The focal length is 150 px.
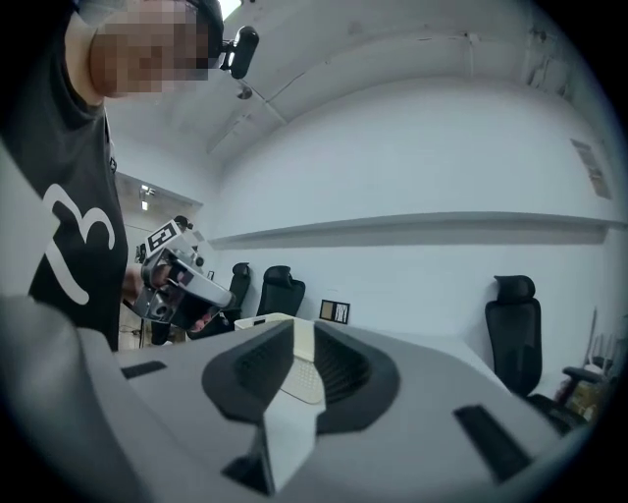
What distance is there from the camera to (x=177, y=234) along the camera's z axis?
7.64 inches

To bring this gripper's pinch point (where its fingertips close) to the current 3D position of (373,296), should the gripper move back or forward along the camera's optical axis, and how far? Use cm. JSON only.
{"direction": "forward", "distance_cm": 81.7}

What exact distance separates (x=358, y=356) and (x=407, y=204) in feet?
3.186

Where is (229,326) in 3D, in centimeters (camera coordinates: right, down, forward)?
(-75.4, 71.9, 120.8)

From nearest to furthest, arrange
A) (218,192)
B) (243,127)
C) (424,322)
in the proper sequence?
(424,322) < (243,127) < (218,192)

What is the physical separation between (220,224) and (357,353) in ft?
7.746

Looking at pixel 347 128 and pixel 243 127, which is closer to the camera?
pixel 347 128

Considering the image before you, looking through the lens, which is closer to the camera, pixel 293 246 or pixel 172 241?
pixel 172 241

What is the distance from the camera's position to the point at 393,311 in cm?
83.2

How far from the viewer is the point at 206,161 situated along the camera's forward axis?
6.780 ft

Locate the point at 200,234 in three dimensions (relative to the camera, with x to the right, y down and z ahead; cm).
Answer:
(-180.4, -27.1, 213.7)

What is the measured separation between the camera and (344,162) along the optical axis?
1056 millimetres

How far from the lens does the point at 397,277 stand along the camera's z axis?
0.863 meters

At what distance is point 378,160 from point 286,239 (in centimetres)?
103.6

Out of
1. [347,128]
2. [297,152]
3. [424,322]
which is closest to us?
[424,322]

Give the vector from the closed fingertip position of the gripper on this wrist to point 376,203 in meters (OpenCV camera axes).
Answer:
(0.442, -0.355, 0.776)

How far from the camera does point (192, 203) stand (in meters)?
2.129

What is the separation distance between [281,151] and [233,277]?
1594 millimetres

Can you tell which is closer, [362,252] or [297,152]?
[362,252]

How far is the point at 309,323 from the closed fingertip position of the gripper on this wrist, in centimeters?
51.3

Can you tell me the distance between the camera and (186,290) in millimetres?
164

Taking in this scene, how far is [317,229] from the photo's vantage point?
3.966 ft

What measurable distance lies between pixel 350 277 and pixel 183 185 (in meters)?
2.720

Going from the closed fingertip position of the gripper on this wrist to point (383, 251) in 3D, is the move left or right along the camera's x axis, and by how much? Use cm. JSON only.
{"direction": "right", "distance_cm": 51.2}

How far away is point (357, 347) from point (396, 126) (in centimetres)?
148.6

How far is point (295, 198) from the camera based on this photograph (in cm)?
125.0

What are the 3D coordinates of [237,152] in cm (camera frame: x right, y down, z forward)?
(-122.6, -168.9, 213.7)
